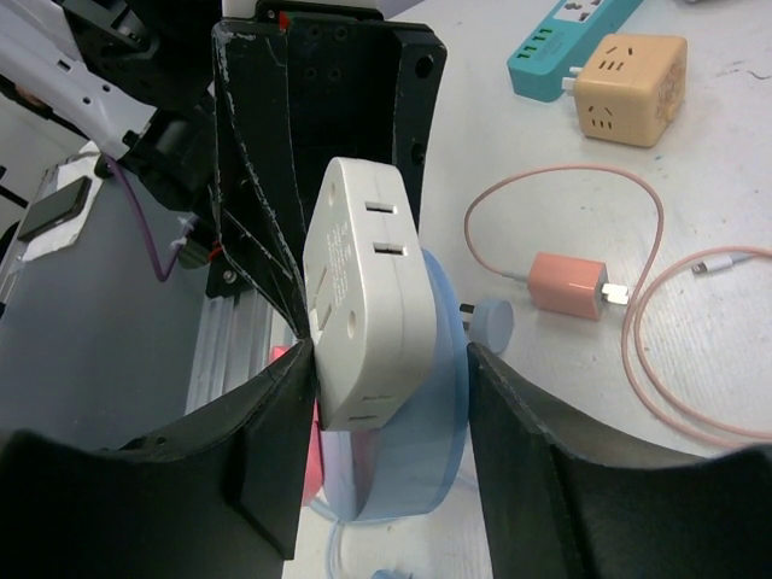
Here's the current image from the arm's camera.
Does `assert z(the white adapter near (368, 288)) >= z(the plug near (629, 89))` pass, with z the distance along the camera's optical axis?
no
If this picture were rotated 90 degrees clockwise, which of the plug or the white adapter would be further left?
the white adapter
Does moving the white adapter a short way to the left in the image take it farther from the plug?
yes
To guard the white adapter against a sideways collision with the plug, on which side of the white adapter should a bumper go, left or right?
right
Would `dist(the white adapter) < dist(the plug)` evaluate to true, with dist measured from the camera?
yes
